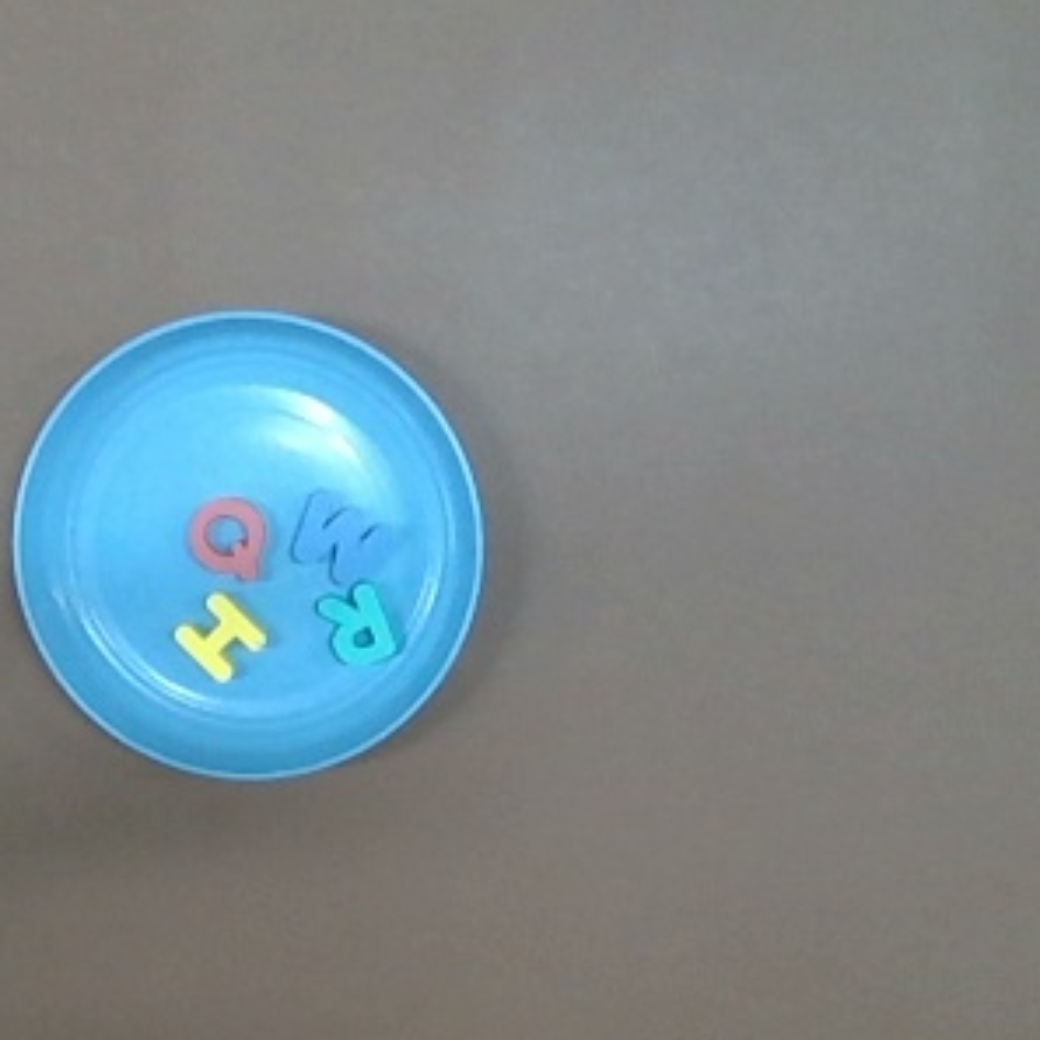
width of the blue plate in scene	197 mm.
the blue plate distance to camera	583 mm.
